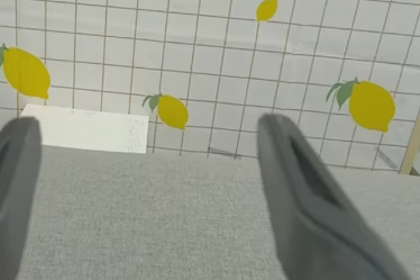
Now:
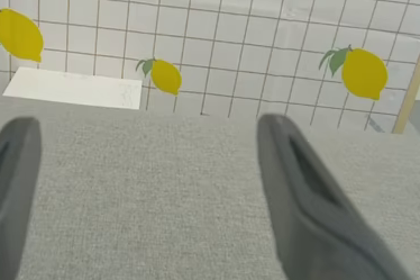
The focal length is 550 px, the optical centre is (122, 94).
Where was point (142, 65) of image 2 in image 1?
[148, 101]
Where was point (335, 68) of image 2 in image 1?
[342, 100]
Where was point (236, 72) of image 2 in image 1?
[243, 106]
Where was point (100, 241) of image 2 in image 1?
out of view
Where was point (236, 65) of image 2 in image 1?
[242, 99]
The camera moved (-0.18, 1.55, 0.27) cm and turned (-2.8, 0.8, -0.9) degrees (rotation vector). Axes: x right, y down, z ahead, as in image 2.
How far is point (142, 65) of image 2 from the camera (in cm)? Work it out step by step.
Match in image 1: (148, 101)
Lens distortion: small
Corrected for the turn = (148, 101) rotated by (2.8, -0.8, 0.9) degrees = (140, 74)
Disparity in y = 74 - 65 = 9 px, too small to triangulate
Depth ≈ 92.5 cm
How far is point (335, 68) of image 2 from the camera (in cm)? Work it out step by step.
Match in image 1: (342, 100)
Lens distortion: small
Corrected for the turn = (342, 100) rotated by (2.8, -0.8, 0.9) degrees = (333, 77)
Disparity in y = 77 - 68 = 9 px, too small to triangulate
Depth ≈ 90.3 cm
